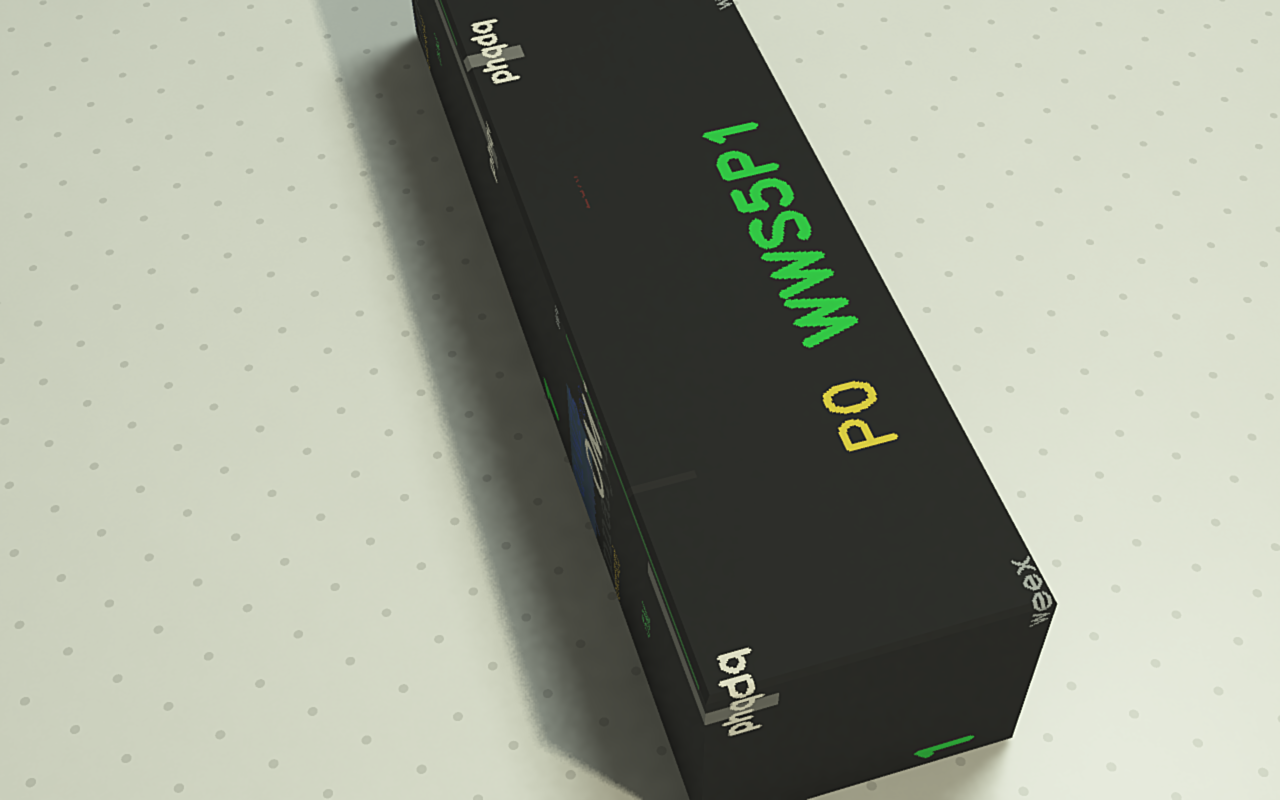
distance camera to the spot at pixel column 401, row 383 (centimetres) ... 30.8
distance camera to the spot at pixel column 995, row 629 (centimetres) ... 23.3
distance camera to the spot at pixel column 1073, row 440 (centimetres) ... 29.9
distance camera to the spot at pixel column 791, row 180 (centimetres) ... 28.1
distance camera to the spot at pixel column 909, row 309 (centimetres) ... 31.8
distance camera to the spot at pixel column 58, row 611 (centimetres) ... 28.0
